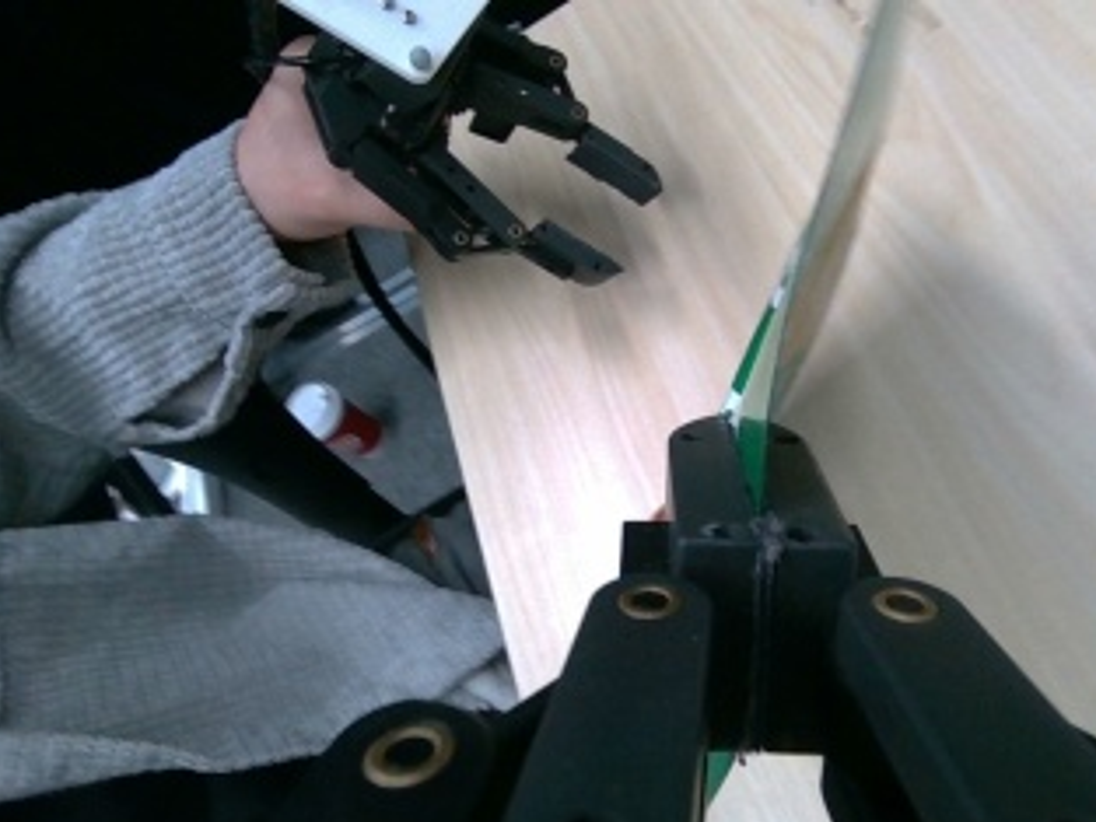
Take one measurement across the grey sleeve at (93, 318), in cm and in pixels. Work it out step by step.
True span ≈ 12.6 cm
Edge pixels: (33, 207), (158, 437)
Apparent span = √((158 − 33)² + (437 − 207)²) = 262 px
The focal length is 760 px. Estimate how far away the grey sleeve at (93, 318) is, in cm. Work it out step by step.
Depth = focal length × true span ÷ apparent span = 760 × 12.6 ÷ 262 = 36.5 cm
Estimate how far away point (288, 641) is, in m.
0.399
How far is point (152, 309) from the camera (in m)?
0.355
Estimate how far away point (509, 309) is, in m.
0.389
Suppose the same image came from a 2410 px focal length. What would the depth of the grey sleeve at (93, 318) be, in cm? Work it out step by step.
Depth = focal length × true span ÷ apparent span = 2410 × 12.6 ÷ 262 = 115.9 cm
